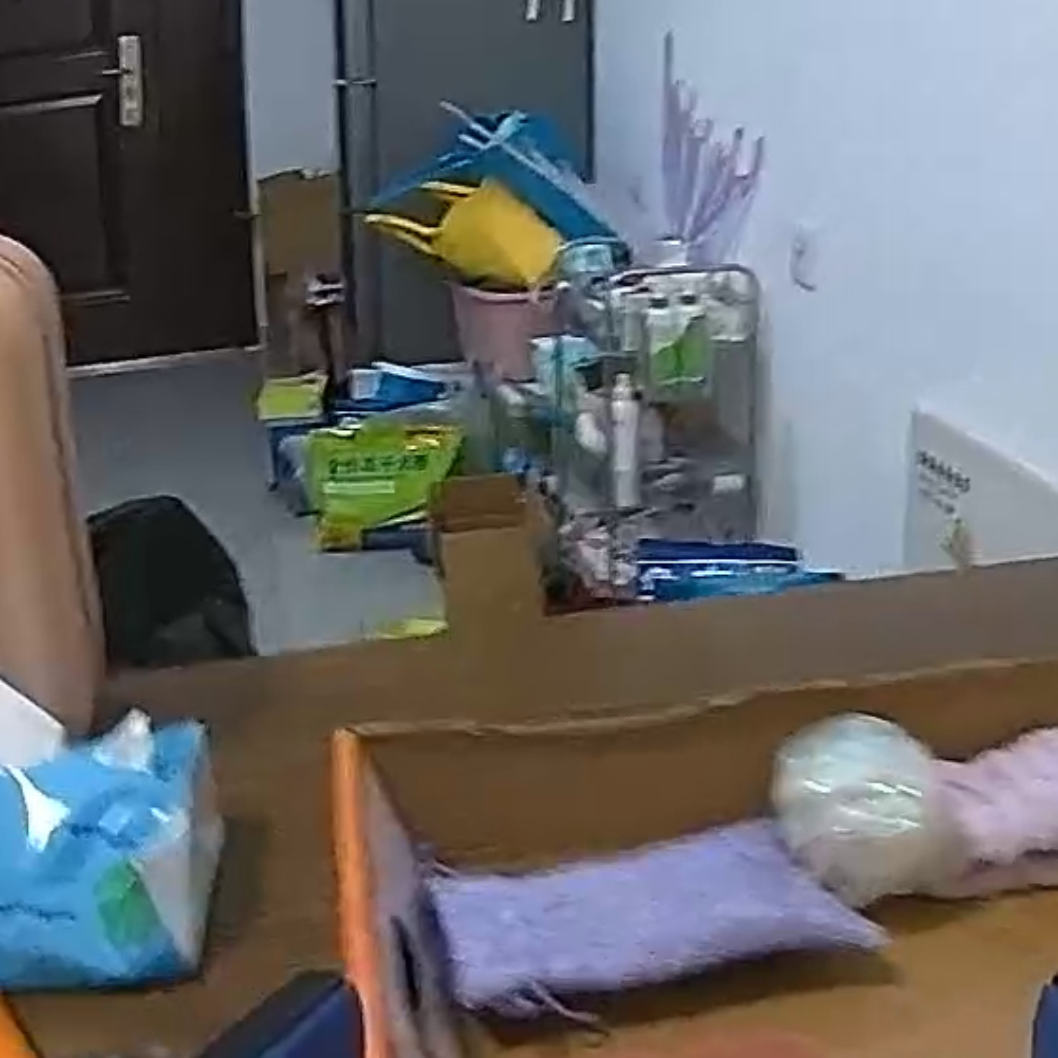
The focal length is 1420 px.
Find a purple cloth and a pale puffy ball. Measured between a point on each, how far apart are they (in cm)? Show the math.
Purple cloth: at (634, 928), depth ≈ 44.2 cm
Pale puffy ball: at (859, 795), depth ≈ 47.5 cm
Difference in the image plane ≈ 8.4 cm
Depth difference = 47.5 - 44.2 = 3.3 cm
Straight-line distance = sqrt(difference in the image plane^2 + depth difference^2) = sqrt(8.4^2 + 3.3^2) = 9.0 cm
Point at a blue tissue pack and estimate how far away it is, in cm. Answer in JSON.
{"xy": [27, 861], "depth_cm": 44.3}
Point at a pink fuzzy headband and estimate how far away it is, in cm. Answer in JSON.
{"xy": [1051, 804], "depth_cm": 50.8}
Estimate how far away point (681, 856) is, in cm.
47.3
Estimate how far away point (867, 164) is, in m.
1.783
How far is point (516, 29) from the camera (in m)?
2.858
